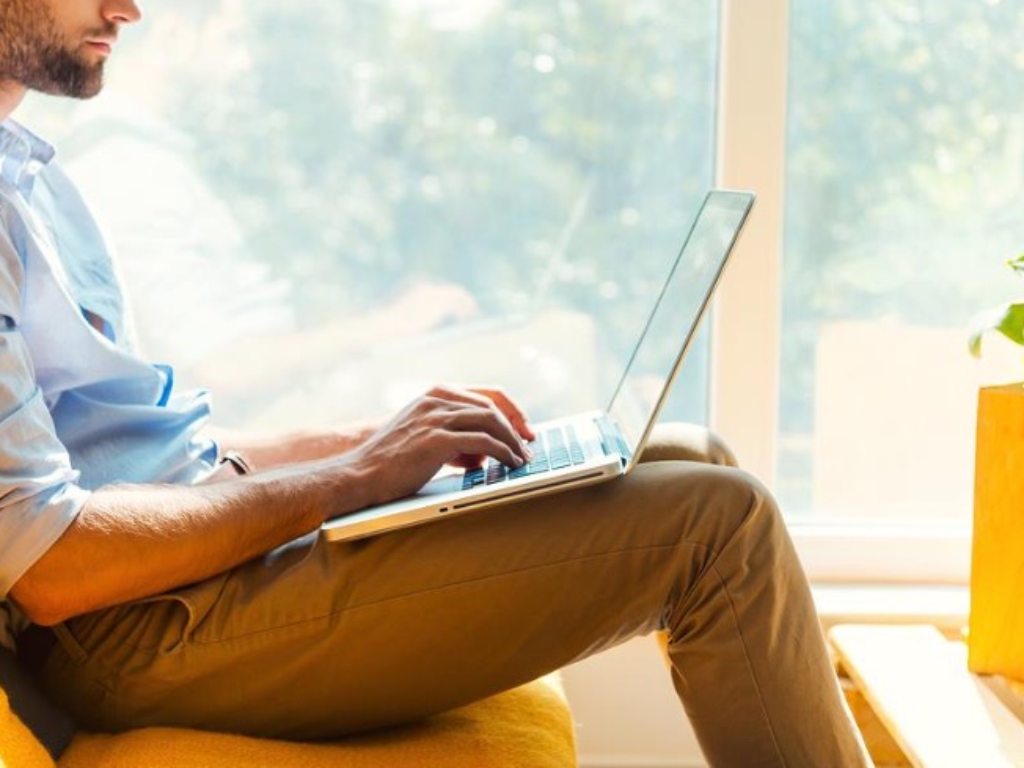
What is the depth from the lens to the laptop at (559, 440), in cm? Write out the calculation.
Edge pixels: (347, 541), (750, 192)
Real size across the view ≈ 42.0 cm
Size in the image = sqrt((750 - 347)^2 + (541 - 192)^2) = 533 px
Focal length ≈ 2430 px
Depth = focal length * real size / size in the image = 2430 * 42.0 / 533 = 191.5 cm
